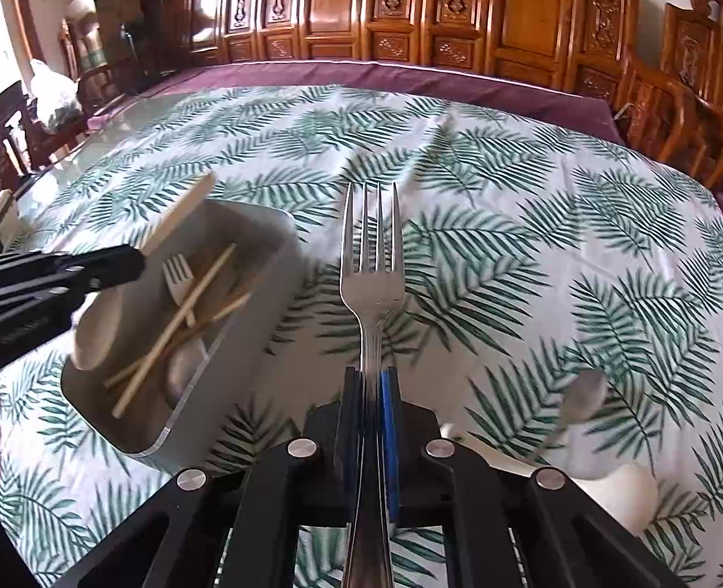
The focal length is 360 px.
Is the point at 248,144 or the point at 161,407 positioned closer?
the point at 161,407

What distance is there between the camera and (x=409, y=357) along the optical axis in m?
0.241

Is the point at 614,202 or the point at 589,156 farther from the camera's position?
the point at 589,156

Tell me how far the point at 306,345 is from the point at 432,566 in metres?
0.173

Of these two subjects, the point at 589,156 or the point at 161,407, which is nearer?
the point at 161,407

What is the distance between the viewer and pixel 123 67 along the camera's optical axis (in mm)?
1167

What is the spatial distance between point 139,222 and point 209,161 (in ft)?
0.448

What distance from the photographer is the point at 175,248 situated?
279mm

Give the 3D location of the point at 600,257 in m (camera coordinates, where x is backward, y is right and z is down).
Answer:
(-0.285, 0.230, -0.035)

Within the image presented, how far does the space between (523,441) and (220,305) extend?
0.248m

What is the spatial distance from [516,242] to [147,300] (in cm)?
33.1

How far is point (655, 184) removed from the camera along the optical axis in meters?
0.364

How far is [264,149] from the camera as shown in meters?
0.441

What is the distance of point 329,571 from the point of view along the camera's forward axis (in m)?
0.157

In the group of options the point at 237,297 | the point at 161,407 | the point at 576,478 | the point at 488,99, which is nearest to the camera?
the point at 576,478

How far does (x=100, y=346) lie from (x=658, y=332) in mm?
420

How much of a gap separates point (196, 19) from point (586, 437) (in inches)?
78.64

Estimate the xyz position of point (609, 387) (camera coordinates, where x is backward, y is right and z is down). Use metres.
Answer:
(-0.209, 0.183, 0.069)

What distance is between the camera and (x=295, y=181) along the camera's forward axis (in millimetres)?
384

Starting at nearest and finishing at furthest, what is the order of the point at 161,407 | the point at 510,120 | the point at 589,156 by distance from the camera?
1. the point at 161,407
2. the point at 589,156
3. the point at 510,120

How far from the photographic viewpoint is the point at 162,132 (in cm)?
54.9

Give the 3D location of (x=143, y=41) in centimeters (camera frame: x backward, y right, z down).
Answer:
(-115.5, -107.5, -122.9)

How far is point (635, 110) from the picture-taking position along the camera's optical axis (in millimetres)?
615
